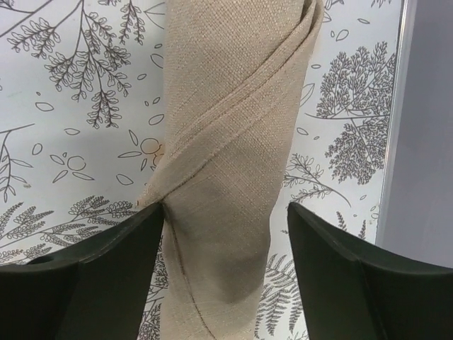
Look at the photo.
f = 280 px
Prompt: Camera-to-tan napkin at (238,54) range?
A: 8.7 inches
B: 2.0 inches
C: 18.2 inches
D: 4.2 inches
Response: D

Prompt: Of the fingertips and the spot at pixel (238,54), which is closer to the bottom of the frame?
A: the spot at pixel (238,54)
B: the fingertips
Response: B

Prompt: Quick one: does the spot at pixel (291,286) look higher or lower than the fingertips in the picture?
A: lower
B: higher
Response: A

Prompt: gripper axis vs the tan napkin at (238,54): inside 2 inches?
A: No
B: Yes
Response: A

